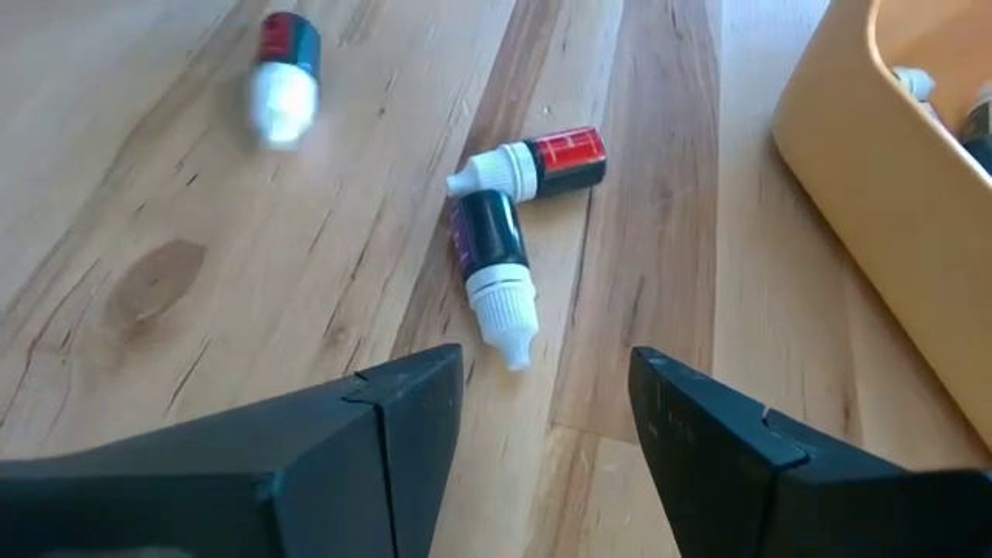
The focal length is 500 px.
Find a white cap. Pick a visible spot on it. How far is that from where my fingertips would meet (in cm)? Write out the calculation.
Where the fingertips would meet: pixel (553, 366), depth ≈ 10.9 cm
White cap: pixel (501, 289), depth ≈ 12.8 cm
Ahead = object depth − fingertip depth = 12.8 − 10.9 = 1.9 cm
Right of the fingertips ≈ -1.1 cm
Down from the fingertips ≈ -1.6 cm
Total distance = √(ahead² + right² + down²) = √(1.9² + (-1.1)² + (-1.6)²) = 2.7 cm
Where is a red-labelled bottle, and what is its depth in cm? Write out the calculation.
Location: (549, 165)
Opposite edges: (448, 188), (604, 152)
Span in pixels = √((604 − 448)² + (188 − 152)²) = 160 px
Actual span ≈ 4.9 cm
Depth = focal length × actual span / span in pixels = 500 × 4.9 / 160 = 15.3 cm
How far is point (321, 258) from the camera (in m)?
0.142
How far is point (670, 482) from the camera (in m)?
0.086
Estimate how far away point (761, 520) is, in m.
0.061
